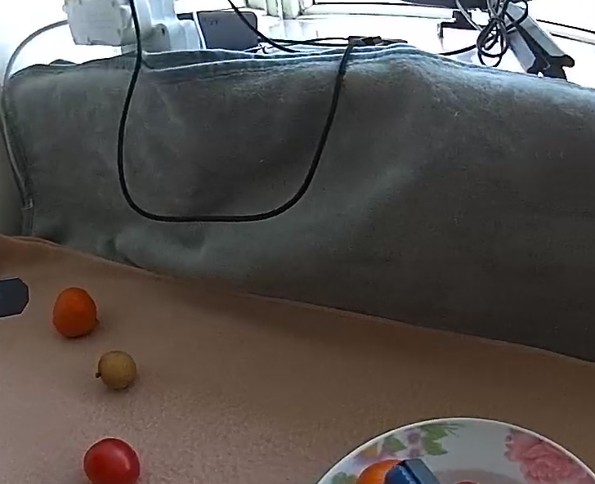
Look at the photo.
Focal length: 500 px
Give me the depth of the spot at (x=40, y=362). Answer in a sentence.

I'd estimate 14 inches.

Tell me how far into the scene the spot at (x=543, y=302) sits, measured from the camera. Tell me briefly.

12 inches from the camera.

Could you estimate how far the spot at (x=480, y=5) is from the camera? Tell me briefly.

Looks like 18 inches.

What's the z-distance of the spot at (x=360, y=329) from the camera? Tell me briefly.

14 inches, roughly.

